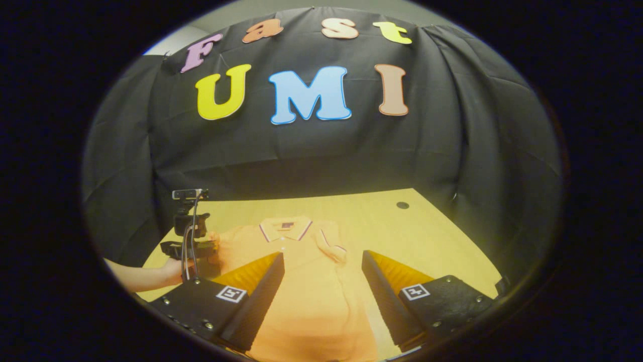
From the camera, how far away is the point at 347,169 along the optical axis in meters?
0.68

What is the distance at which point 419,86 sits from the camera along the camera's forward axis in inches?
18.89

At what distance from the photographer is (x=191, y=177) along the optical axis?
0.64m

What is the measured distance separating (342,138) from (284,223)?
431 mm

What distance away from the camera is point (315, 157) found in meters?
0.66

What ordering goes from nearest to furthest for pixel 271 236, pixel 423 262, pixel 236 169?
pixel 423 262
pixel 271 236
pixel 236 169

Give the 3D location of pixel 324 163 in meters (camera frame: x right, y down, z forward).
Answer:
(0.009, -0.104, 0.669)

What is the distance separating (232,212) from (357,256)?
0.47 m

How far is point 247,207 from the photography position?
1.866 ft

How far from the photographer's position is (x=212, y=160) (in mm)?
625

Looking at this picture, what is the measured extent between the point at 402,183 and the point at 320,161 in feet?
1.34

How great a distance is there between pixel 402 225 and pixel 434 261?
0.16 m

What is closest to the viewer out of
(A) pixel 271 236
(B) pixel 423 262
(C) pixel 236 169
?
(B) pixel 423 262

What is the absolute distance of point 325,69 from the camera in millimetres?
496

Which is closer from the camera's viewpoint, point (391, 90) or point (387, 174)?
point (391, 90)

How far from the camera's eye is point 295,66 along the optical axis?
0.49m

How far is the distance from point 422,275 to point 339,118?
0.64 meters

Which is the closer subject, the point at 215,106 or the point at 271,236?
the point at 271,236

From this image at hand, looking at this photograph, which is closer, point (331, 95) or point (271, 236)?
point (271, 236)

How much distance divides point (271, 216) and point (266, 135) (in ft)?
1.22

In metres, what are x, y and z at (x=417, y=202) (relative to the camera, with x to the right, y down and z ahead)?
(0.354, 0.075, 0.523)

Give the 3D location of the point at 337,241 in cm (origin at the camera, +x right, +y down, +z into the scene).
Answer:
(4.0, 16.1, 38.4)

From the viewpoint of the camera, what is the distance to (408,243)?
0.35 meters
